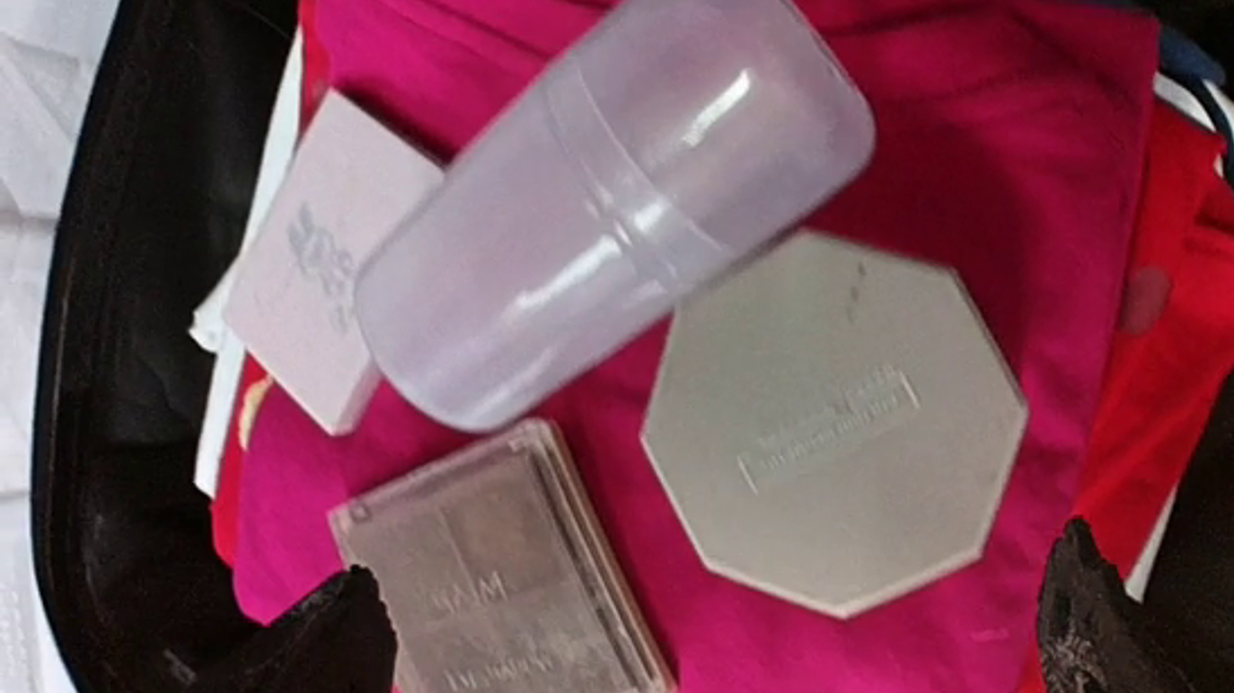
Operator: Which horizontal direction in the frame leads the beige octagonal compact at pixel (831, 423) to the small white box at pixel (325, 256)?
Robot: left
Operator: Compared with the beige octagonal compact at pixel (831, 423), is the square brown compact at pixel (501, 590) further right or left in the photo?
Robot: left
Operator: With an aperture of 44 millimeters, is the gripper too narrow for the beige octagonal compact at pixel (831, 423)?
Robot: yes
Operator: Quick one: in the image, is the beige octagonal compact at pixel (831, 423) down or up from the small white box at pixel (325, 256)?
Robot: down
